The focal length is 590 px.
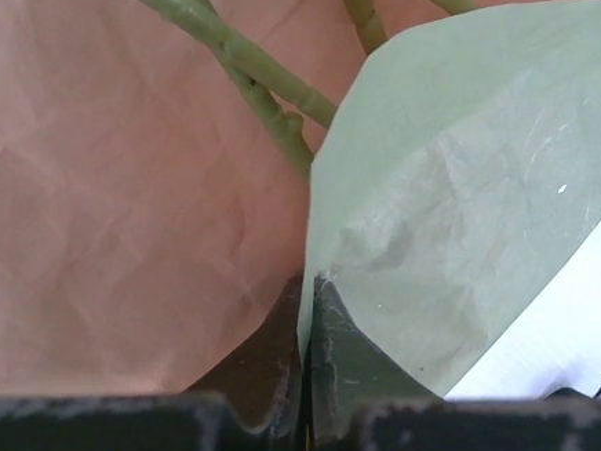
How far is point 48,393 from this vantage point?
122mm

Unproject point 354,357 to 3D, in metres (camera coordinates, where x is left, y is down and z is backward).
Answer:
(-0.009, 0.021, -0.093)

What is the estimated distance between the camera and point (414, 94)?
0.144 meters

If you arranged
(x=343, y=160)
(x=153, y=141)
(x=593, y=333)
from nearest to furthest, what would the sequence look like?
(x=153, y=141) → (x=343, y=160) → (x=593, y=333)

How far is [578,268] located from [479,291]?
6.7 cm

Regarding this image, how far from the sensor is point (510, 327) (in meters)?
0.226

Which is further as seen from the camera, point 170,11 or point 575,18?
point 575,18

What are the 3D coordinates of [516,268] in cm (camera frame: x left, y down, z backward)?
(-7.7, 1.5, -20.8)

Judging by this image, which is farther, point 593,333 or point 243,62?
point 593,333

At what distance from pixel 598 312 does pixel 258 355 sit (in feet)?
0.745

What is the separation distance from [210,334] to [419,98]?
0.252 feet

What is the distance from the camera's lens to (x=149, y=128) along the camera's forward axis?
0.367 ft

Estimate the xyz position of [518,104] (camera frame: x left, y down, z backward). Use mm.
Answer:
(-63, -35, -168)

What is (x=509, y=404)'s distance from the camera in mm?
34

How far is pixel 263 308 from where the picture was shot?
0.147 metres

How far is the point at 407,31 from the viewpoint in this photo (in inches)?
5.33

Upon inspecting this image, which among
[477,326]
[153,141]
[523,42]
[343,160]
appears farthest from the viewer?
[477,326]

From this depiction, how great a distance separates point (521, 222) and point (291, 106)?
10.5 cm

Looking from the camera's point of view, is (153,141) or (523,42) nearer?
(153,141)

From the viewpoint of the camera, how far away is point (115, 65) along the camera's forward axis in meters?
0.103

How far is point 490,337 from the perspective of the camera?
0.719 feet

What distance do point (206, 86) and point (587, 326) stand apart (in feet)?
0.744

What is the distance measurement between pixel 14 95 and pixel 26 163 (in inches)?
0.46
